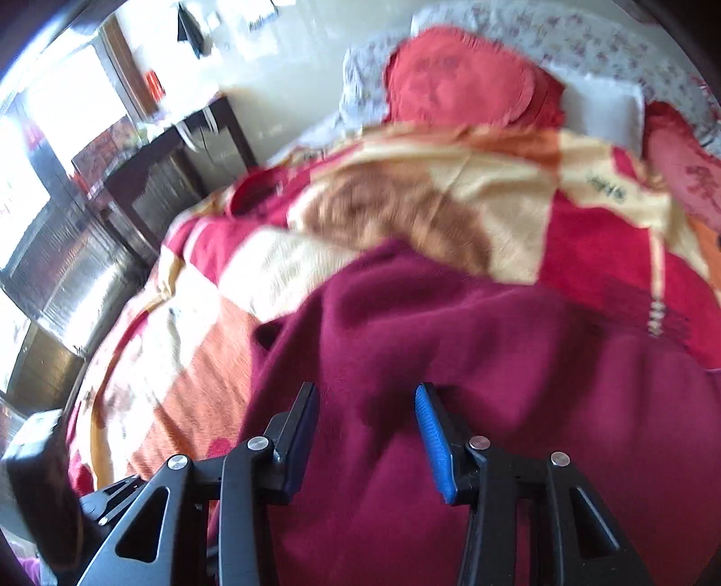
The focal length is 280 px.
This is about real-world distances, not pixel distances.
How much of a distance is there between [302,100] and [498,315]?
4.640ft

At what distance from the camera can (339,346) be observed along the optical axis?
13.3cm

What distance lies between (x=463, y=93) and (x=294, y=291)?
0.484 m

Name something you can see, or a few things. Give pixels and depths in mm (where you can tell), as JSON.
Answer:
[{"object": "dark wooden table", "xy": [135, 175]}, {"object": "white pillow", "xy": [604, 107]}, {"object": "garment", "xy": [495, 405], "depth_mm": 101}]

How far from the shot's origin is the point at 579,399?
0.095 metres

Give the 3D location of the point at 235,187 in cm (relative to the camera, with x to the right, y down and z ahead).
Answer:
(-20.9, -21.7, 38.4)

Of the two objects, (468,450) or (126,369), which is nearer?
(468,450)

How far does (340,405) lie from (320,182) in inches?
9.62

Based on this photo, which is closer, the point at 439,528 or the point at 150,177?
the point at 439,528

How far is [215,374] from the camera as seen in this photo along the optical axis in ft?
0.712

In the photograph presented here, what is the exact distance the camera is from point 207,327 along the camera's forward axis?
0.243 meters

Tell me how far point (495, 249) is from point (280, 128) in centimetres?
148.8

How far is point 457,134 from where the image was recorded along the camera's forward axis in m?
0.276

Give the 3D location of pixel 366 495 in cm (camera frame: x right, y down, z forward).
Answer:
(0.1, 7.4, 10.0)

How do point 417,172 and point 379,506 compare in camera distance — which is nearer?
point 379,506

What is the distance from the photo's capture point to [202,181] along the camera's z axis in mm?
1784

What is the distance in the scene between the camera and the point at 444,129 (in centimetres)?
32.5

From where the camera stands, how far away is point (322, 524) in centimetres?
10.0
